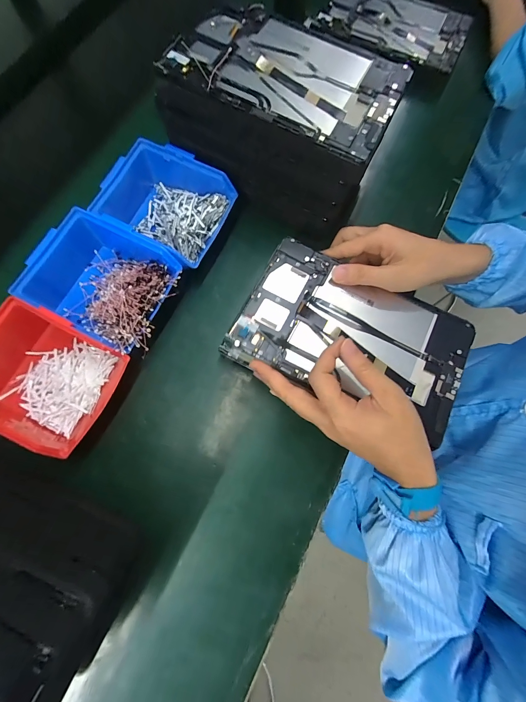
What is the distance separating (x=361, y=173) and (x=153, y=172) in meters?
0.27

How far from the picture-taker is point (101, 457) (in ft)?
1.03

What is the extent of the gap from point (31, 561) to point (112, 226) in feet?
1.01

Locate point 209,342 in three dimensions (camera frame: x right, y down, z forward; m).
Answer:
(-0.067, -0.010, 0.365)

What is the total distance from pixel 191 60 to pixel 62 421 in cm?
40.9

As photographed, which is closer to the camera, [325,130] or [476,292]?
[325,130]

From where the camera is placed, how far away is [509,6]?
0.49 metres

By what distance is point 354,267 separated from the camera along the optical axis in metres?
0.33

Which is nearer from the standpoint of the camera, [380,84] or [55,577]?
[55,577]

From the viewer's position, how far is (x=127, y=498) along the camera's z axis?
314mm

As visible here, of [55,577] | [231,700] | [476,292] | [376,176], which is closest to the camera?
[55,577]

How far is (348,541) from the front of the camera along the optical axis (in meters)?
0.47

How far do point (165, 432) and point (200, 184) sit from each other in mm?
316

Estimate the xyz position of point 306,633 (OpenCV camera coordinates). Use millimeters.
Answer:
(143, 927, 957)

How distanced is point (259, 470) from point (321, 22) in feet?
2.31

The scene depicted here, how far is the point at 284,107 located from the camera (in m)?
0.30

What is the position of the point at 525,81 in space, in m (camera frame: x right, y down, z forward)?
(0.412, -0.423, 0.457)

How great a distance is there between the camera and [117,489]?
314 mm

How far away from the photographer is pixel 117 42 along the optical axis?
1.712ft

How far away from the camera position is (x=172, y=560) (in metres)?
0.31

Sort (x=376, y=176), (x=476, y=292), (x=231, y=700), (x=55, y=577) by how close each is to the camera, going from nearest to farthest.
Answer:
(x=55, y=577) < (x=231, y=700) < (x=476, y=292) < (x=376, y=176)

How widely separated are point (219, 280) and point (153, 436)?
21.2cm

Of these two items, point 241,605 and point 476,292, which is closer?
point 241,605
